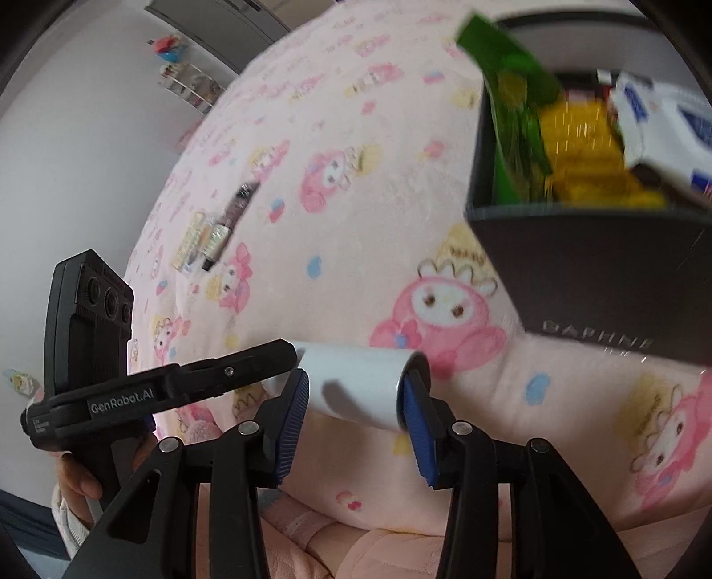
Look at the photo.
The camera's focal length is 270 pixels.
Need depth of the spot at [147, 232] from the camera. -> The spot at [147, 232] appears at a camera distance of 73 cm.
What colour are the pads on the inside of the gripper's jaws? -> Dark blue
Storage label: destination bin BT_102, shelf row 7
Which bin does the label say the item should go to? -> The label says it should go to bin BT_102.
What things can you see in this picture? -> A black gripper around a white cylindrical object, a dark box holding colourful packets, some small tube-like items, and a pink cloth with cartoon characters.
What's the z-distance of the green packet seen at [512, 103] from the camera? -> The distance between the lens and the green packet seen at [512, 103] is 8 cm.
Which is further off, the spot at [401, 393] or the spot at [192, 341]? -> Seen from the camera, of the spot at [401, 393] and the spot at [192, 341] the further one is the spot at [192, 341].
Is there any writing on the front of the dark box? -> Yes, there is.
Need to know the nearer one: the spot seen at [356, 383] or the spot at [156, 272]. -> When the spot seen at [356, 383] and the spot at [156, 272] are compared by distance to the camera, the closer is the spot seen at [356, 383].
